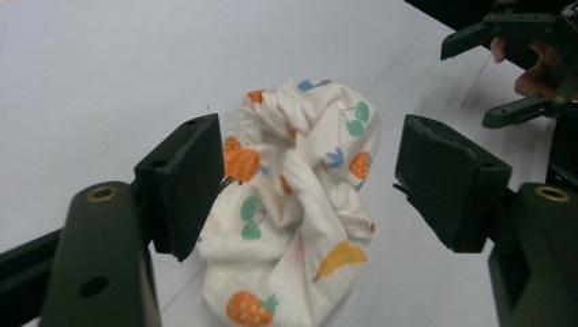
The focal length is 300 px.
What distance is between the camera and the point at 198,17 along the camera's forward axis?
314 millimetres

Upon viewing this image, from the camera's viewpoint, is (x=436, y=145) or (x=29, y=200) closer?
(x=436, y=145)

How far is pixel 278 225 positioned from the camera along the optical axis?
19.2 cm

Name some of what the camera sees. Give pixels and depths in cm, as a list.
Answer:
- cloth (300, 205): 18.5 cm

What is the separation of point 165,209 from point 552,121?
47.2 centimetres

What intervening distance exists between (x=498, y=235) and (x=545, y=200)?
0.014m

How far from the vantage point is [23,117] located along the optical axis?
211 millimetres

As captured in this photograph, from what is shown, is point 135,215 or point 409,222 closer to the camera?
point 135,215

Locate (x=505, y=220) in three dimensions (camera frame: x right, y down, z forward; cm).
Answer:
(5.4, 1.4, 7.3)

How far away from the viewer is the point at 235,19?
326mm

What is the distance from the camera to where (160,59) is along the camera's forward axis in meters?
0.271

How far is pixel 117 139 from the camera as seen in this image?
0.219 meters

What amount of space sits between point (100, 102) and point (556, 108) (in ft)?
1.174

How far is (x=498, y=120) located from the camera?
9.42 inches

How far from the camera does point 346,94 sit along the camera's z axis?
210 millimetres

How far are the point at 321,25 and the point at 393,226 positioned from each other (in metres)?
0.257

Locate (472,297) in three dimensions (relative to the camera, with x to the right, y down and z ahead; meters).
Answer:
(0.138, 0.101, 0.220)

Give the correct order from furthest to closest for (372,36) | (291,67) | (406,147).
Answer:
(372,36) > (291,67) > (406,147)
